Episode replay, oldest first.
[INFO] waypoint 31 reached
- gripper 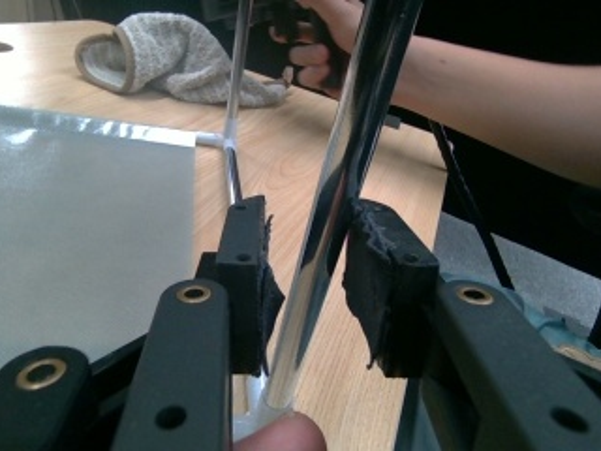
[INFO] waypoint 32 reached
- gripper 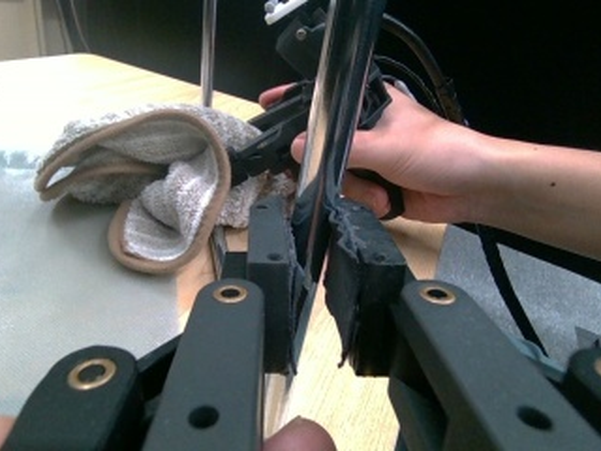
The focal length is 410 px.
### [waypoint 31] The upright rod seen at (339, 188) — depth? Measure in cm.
9 cm

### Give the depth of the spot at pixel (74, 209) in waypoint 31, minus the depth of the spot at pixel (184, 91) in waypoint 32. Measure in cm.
-31 cm

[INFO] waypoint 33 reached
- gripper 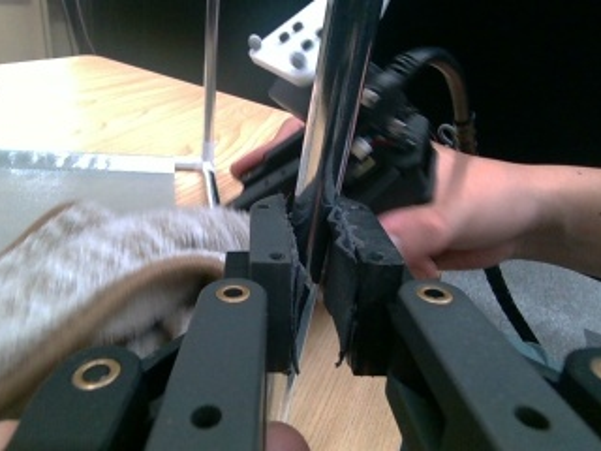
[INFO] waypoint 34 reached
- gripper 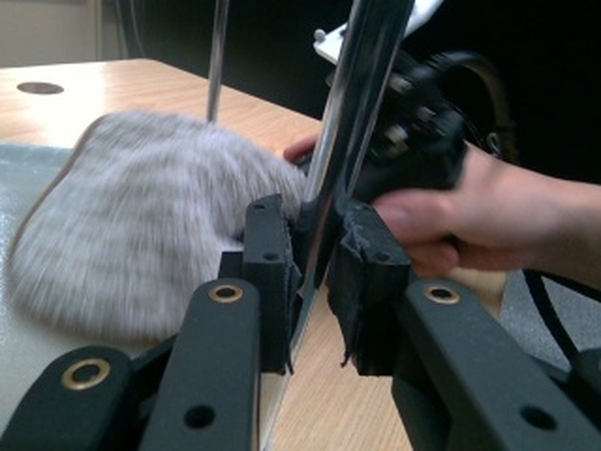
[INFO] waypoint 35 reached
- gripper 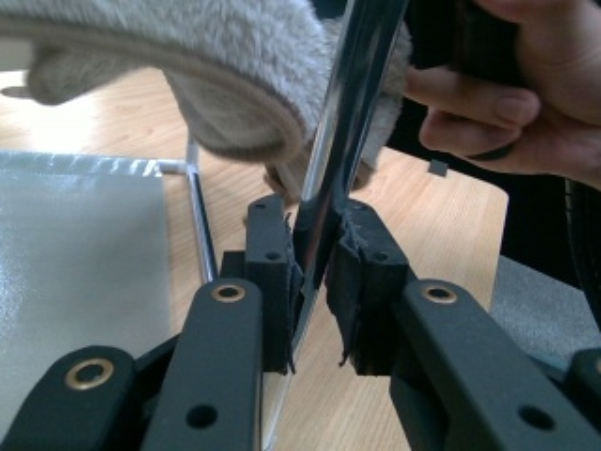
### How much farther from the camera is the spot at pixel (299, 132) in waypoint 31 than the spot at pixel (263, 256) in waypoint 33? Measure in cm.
35 cm

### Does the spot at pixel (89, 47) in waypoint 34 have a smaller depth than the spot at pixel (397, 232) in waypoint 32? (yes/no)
No

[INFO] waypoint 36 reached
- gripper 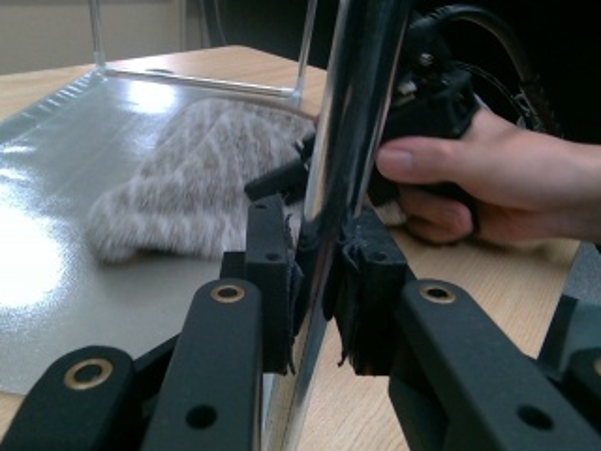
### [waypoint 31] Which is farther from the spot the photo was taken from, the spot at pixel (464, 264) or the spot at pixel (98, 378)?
The spot at pixel (464, 264)

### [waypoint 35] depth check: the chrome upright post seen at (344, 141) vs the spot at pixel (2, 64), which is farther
The spot at pixel (2, 64)

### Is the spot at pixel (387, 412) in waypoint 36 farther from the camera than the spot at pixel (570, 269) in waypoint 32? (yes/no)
No

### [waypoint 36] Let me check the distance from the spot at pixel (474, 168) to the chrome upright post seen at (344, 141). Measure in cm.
18 cm

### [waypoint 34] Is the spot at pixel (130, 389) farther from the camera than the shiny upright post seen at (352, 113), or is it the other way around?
The shiny upright post seen at (352, 113)

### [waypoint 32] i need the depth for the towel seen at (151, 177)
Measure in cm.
27 cm

